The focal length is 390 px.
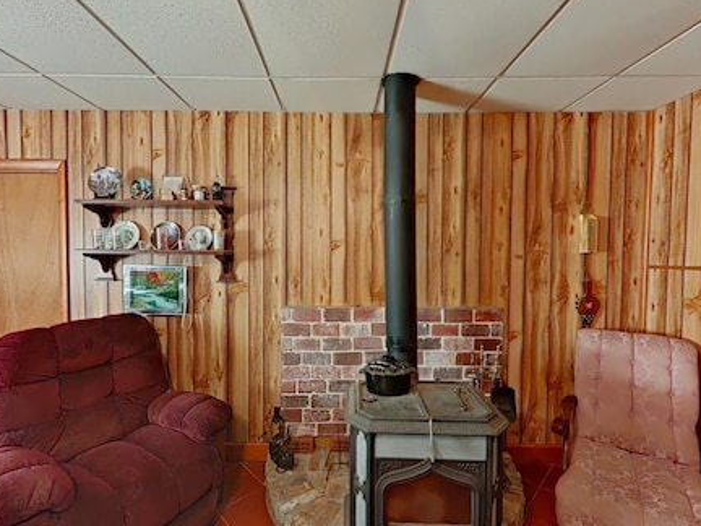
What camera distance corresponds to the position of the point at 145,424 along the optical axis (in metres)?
2.28

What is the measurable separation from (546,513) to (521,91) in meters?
2.39

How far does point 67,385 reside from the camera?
2063mm

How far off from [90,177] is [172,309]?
1.04 metres

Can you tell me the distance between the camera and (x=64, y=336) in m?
2.10

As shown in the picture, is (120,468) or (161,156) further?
(161,156)

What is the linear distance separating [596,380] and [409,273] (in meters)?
1.43

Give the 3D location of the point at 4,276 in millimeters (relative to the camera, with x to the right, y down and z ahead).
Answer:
(-2398, 98, 2660)

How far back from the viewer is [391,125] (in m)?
2.03

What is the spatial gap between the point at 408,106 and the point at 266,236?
1.23 metres

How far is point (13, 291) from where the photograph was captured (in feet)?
8.75

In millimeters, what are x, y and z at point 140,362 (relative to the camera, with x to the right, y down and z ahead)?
(-1307, 621, 2403)

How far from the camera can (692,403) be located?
217cm

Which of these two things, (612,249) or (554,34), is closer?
(554,34)

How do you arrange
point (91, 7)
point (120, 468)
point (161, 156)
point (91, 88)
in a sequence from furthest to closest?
1. point (161, 156)
2. point (91, 88)
3. point (120, 468)
4. point (91, 7)

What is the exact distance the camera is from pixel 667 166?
98.6 inches

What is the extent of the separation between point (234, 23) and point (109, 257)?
71.1 inches

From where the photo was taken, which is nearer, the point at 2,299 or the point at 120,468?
the point at 120,468

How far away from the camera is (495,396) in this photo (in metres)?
2.33

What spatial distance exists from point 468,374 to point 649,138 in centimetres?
193

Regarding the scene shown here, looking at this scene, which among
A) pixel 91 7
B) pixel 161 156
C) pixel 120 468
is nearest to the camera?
pixel 91 7

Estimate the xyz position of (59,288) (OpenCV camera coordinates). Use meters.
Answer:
(-2.01, 0.18, 2.66)

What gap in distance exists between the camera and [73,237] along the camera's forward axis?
2647 millimetres
